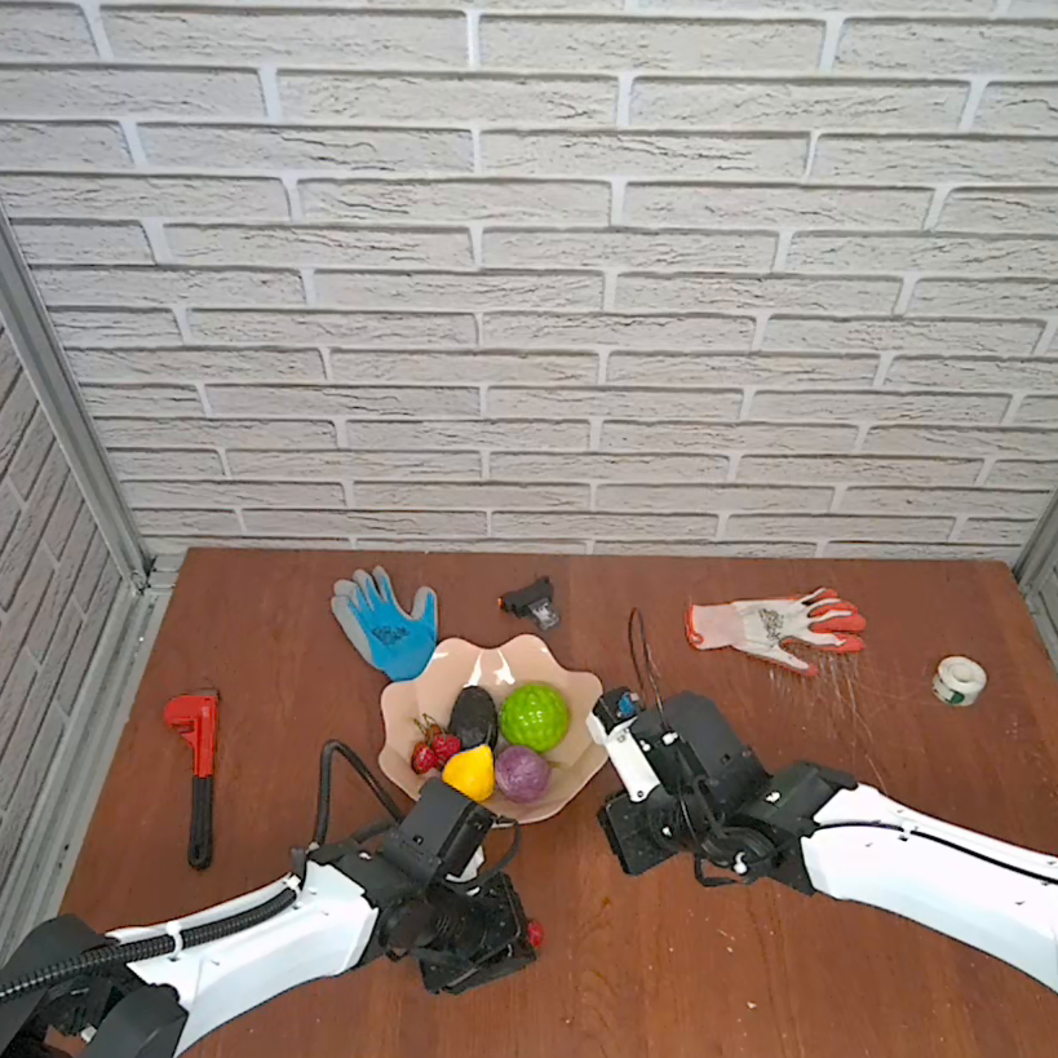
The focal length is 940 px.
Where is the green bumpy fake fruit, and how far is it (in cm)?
(535, 717), 99.4 cm
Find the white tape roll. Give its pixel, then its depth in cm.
(960, 680), 110.5 cm
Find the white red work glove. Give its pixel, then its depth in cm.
(779, 629), 117.7 cm
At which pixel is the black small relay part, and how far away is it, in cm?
(536, 601), 118.7 cm
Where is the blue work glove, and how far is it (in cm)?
(397, 643), 114.4 cm
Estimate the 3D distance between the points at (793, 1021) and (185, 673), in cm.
78.2
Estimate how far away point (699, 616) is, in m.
1.19
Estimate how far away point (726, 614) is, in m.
1.20
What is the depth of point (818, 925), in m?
0.93
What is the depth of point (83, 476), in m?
1.12
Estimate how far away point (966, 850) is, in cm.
54.2
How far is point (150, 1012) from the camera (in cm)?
44.2
